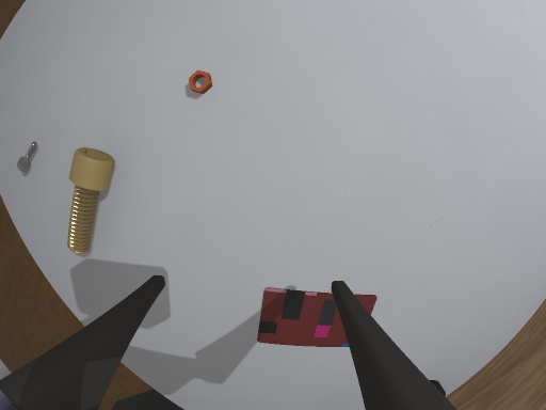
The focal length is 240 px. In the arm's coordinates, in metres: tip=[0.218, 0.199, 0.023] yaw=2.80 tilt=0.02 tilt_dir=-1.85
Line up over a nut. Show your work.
Nut: at (196, 78)
Spot straight below the gripper: (251, 258)
Offset right in the image ≈ -0.033 m
Offset up in the image ≈ 0.117 m
Image right, in the arm's axes = (cos(yaw), sin(yaw)) = (cos(2.80), sin(2.80)) = (-0.942, 0.335)
Image up, in the arm's axes = (-sin(yaw), cos(yaw)) = (-0.335, -0.942)
Move = offset right · image right + offset up · image up = -0.033 · (-0.942, 0.335) + 0.117 · (-0.335, -0.942) = (-0.008, -0.121) m
Goal = tip + move = (0.218, 0.199) + (-0.008, -0.121) = (0.210, 0.078) m
Distance to move = √((-0.008)² + (-0.121)²) = 0.121 m
Lined up before the move (within 0.02 m)? 0.121 ≥ 0.02, so no
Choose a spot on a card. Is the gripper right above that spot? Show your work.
Card: at (304, 318)
Spot straight below the gripper: (251, 258)
Offset right in the image ≈ 0.038 m
Offset up in the image ≈ -0.051 m
Image right, in the arm's axes = (cos(yaw), sin(yaw)) = (cos(2.80), sin(2.80)) = (-0.942, 0.335)
Image up, in the arm's axes = (-sin(yaw), cos(yaw)) = (-0.335, -0.942)
Move = offset right · image right + offset up · image up = 0.038 · (-0.942, 0.335) + (-0.051) · (-0.335, -0.942) = (-0.019, 0.061) m
Goal = tip + move = (0.218, 0.199) + (-0.019, 0.061) = (0.199, 0.260) m
Distance to move = √((-0.019)² + 0.061²) = 0.064 m
Lined up (within 0.02 m)? 0.064 ≥ 0.02, so no
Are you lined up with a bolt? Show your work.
Bolt: at (85, 200)
Spot straight below the gripper: (251, 258)
Offset right in the image ≈ -0.111 m
Offset up in the image ≈ 0.043 m
Image right, in the arm's axes = (cos(yaw), sin(yaw)) = (cos(2.80), sin(2.80)) = (-0.942, 0.335)
Image up, in the arm's axes = (-sin(yaw), cos(yaw)) = (-0.335, -0.942)
Move = offset right · image right + offset up · image up = -0.111 · (-0.942, 0.335) + 0.043 · (-0.335, -0.942) = (0.090, -0.078) m
Goal = tip + move = (0.218, 0.199) + (0.090, -0.078) = (0.308, 0.121) m
Distance to move = √(0.090² + (-0.078)²) = 0.119 m
Lined up (within 0.02 m)? 0.119 ≥ 0.02, so no
